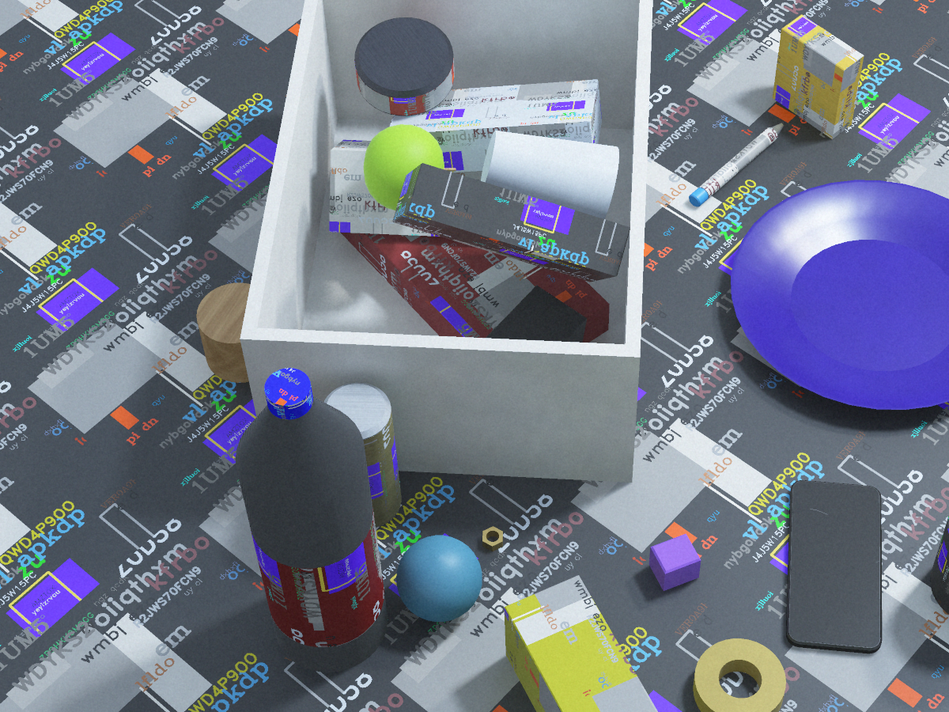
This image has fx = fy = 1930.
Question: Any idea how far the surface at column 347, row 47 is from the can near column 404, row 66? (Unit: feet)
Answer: 0.4 ft

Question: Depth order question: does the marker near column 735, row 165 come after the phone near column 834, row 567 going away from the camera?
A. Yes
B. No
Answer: A

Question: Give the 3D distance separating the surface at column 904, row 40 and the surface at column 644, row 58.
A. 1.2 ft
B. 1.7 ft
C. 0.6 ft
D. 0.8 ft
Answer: A

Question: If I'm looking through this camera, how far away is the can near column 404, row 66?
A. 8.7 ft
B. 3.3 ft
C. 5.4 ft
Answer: C

